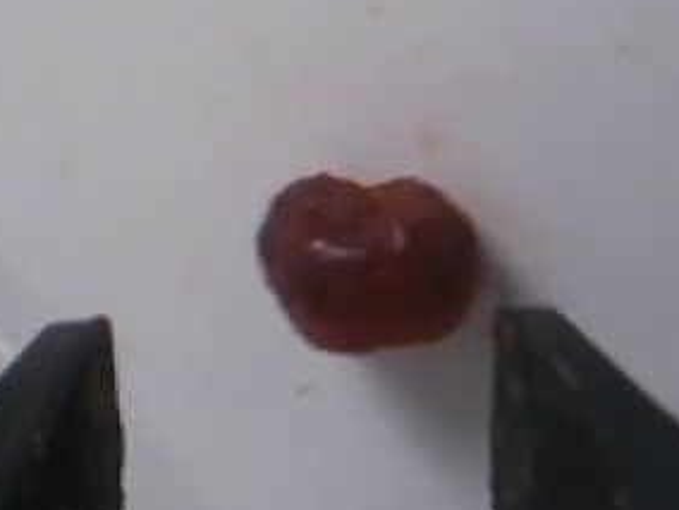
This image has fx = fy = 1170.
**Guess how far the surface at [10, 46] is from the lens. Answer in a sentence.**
From the viewpoint of this photo, the surface at [10, 46] is 15.4 centimetres away.

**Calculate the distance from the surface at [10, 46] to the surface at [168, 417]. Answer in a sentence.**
A straight line from the surface at [10, 46] to the surface at [168, 417] would be 5.5 centimetres long.

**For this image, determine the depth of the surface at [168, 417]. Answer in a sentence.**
The distance between the lens and the surface at [168, 417] is 16.4 centimetres.

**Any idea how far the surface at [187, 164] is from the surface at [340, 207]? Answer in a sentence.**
The vector from the surface at [187, 164] to the surface at [340, 207] has a length of 3.0 centimetres.

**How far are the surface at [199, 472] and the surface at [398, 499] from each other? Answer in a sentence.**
The straight-line distance between the surface at [199, 472] and the surface at [398, 499] is 2.8 centimetres.

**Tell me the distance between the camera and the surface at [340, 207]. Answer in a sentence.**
The distance from the camera to the surface at [340, 207] is 13.0 centimetres.

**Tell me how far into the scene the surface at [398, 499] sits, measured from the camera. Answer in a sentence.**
From the viewpoint of this photo, the surface at [398, 499] is 15.6 centimetres away.

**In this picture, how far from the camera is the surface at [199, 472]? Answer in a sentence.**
The z-distance from the camera to the surface at [199, 472] is 16.5 centimetres.

